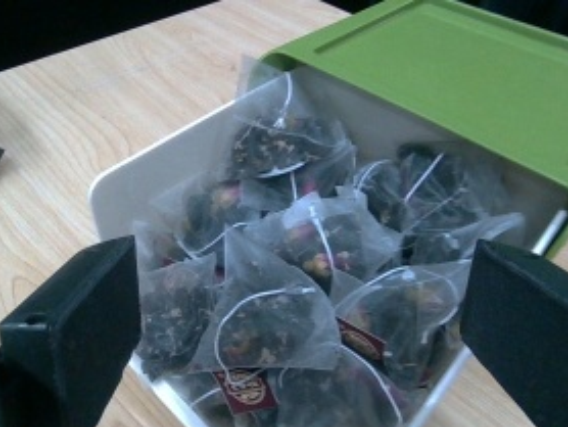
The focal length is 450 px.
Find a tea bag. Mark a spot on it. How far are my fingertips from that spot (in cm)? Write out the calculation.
Where the fingertips would meet: at (291, 270), depth ≈ 11.2 cm
Tea bag: at (176, 285), depth ≈ 18.5 cm
Ahead = object depth - fingertip depth = 18.5 - 11.2 = 7.3 cm
Right of the fingertips ≈ -4.2 cm
Down from the fingertips ≈ 1.0 cm
Straight-line distance = √(ahead² + right² + down²) = √(7.3² + (-4.2)² + 1.0²) = 8.5 cm
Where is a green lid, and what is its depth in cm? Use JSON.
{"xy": [544, 97], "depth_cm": 19.0}
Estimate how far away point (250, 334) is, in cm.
15.5
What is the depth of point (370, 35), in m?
0.226
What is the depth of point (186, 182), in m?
0.201
